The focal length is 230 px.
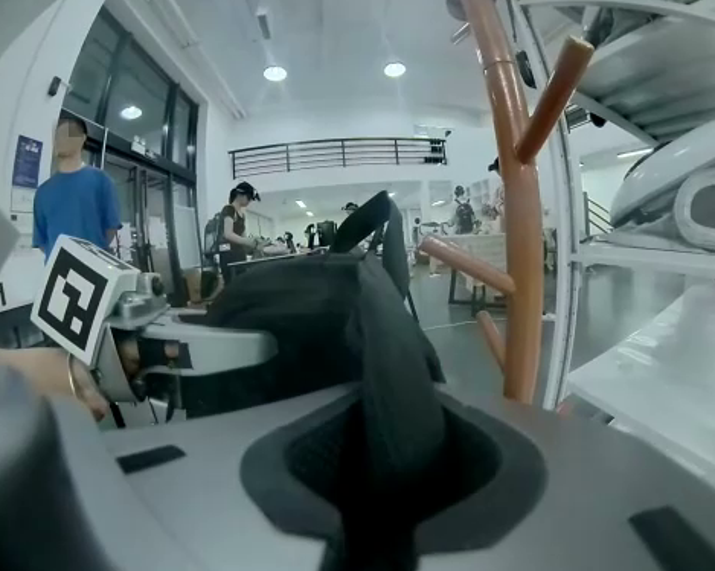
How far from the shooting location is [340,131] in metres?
4.798

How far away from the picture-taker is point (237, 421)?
72mm

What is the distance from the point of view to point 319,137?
4843 mm

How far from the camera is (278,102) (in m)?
4.662

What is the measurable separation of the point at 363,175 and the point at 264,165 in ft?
7.922

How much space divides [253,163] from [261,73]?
2065mm

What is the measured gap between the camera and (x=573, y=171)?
32.3 centimetres

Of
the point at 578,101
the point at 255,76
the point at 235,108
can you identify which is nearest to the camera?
the point at 578,101

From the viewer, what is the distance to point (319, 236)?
13.361ft

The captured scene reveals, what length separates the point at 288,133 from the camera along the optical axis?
15.768 ft

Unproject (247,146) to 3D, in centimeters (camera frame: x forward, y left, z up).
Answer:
(494.8, 280.5, 332.1)

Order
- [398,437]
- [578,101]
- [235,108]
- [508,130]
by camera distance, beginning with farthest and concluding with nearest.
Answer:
1. [235,108]
2. [578,101]
3. [508,130]
4. [398,437]

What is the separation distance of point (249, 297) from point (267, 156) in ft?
20.012

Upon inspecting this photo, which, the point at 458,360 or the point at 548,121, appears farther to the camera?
the point at 458,360

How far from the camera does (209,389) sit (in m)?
0.166

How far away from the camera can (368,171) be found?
5.104 m

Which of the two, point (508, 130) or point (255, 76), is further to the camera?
point (255, 76)

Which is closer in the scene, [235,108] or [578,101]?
[578,101]

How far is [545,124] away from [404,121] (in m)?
6.057

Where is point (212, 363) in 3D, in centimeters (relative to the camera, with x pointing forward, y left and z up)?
(14.7, 10.1, -5.4)

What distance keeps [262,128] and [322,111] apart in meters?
1.508

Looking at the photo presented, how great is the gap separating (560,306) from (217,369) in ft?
1.976

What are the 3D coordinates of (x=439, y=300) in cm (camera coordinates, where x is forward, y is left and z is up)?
(247.1, -92.1, -18.1)
